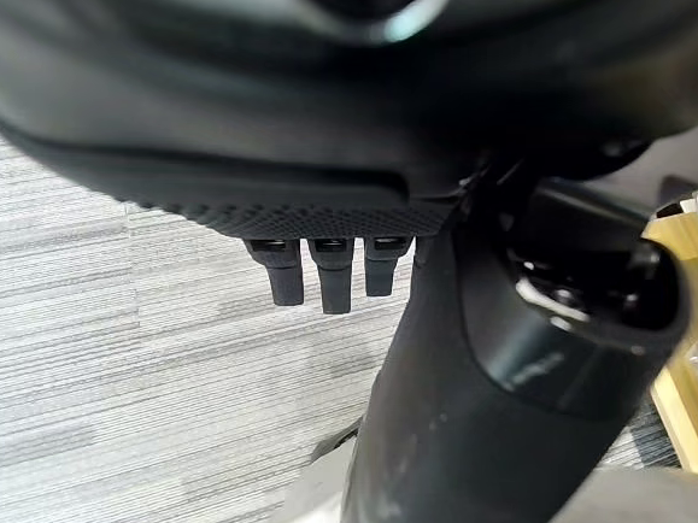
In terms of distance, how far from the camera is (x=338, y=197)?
0.238ft

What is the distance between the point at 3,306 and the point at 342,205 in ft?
2.159

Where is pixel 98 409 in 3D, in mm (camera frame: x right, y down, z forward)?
(-339, 201, 508)

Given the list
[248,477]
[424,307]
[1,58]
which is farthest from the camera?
[248,477]

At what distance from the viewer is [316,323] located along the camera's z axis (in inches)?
21.54

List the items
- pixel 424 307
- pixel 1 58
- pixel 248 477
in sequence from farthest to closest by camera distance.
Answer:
pixel 248 477 → pixel 424 307 → pixel 1 58

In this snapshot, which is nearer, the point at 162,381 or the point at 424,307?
the point at 424,307

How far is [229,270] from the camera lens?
0.553 meters

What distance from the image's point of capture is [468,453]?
0.195 ft

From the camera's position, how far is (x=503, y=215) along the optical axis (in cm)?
6.4

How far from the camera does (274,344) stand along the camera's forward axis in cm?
53.7

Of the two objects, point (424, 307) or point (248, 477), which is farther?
point (248, 477)

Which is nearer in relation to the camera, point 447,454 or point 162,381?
point 447,454

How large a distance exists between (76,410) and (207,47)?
2.043 ft

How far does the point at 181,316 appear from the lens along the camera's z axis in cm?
53.7

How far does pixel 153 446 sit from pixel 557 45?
0.611 m

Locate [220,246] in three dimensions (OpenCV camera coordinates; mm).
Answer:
(-192, -22, 559)

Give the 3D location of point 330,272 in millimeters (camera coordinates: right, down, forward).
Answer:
(-8, 5, 160)

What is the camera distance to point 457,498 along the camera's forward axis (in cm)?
6.5

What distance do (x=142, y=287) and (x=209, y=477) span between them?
11.05 inches

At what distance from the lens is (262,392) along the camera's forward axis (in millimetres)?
524

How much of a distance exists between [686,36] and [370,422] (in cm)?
9.1
